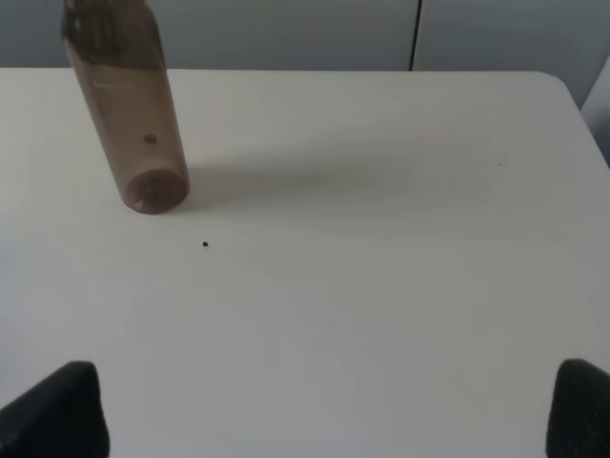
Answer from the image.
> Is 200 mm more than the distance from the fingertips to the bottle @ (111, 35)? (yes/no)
no
